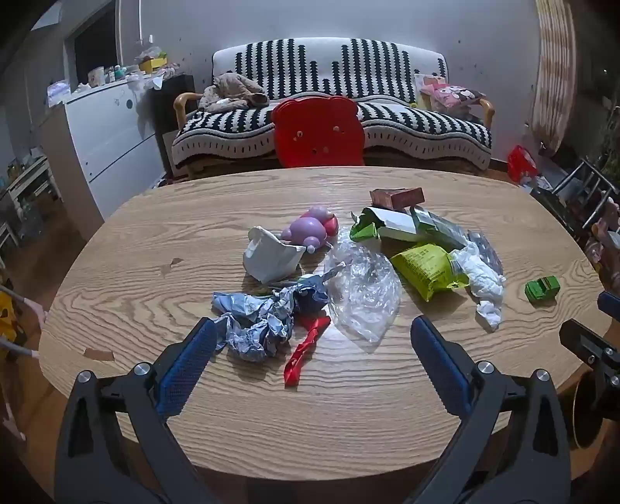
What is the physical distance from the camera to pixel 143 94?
101.0cm

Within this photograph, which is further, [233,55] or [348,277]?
[233,55]

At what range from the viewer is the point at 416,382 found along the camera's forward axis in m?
0.182

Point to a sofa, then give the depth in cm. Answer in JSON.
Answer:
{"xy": [388, 78], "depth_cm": 115.8}

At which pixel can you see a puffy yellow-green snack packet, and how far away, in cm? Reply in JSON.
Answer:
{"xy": [426, 268], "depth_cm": 24.2}

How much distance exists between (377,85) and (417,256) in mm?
1414

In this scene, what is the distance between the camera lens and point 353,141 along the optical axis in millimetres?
780

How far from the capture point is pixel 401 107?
100.4cm

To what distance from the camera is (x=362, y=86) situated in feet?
3.881

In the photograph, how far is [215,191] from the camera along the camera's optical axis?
0.456 metres

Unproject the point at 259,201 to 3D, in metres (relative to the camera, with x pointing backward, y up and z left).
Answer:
(-0.416, 0.091, 0.094)

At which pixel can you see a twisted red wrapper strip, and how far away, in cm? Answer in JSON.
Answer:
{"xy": [306, 345], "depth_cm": 20.5}

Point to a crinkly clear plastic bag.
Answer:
[360, 291]

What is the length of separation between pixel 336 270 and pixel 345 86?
1395 mm

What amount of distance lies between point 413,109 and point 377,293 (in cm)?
118.2

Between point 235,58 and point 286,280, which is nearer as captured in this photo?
point 286,280

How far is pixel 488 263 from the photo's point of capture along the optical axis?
0.849 feet

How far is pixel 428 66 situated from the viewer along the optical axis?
3.536ft

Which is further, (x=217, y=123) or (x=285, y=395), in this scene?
(x=217, y=123)

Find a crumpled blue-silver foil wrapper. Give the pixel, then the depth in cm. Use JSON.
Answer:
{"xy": [260, 326], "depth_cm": 20.0}

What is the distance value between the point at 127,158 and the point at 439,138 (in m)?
1.691

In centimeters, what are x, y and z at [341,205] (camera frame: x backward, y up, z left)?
(-39.5, 7.7, -5.0)

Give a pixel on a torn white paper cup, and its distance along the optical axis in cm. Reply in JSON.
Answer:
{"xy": [271, 256], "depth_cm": 24.1}
